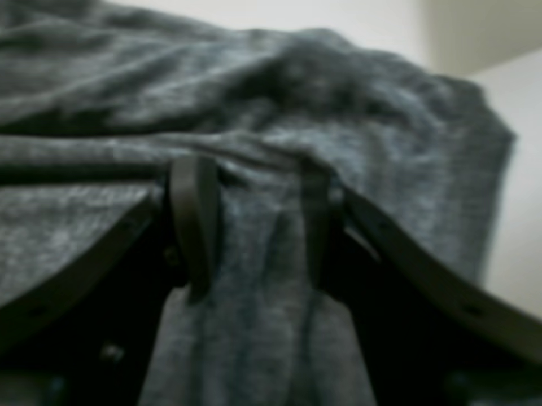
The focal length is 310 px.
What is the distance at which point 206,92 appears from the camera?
0.377ft

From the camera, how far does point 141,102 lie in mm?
114

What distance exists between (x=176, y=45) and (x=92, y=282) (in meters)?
0.101

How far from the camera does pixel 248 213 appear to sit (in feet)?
0.349

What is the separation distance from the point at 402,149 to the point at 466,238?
3.9 cm

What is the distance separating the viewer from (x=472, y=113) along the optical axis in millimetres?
127

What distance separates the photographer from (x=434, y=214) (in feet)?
0.372

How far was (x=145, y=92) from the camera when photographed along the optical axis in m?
0.115

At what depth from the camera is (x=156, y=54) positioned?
0.388 feet

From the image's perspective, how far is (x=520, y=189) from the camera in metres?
0.131

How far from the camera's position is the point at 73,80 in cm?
11.5

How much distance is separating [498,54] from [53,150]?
20.0 centimetres

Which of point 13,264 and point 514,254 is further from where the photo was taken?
point 514,254

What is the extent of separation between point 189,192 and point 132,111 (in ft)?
0.175

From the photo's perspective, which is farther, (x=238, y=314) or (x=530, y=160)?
(x=530, y=160)

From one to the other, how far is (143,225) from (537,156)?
0.163 m

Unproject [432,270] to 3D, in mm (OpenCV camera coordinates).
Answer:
(32, 14, 64)

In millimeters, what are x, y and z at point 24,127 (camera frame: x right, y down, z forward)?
(-90, -28, 109)

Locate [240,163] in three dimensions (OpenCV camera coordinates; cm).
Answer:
(-1.1, -1.4, 11.2)

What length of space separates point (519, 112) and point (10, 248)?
212 mm
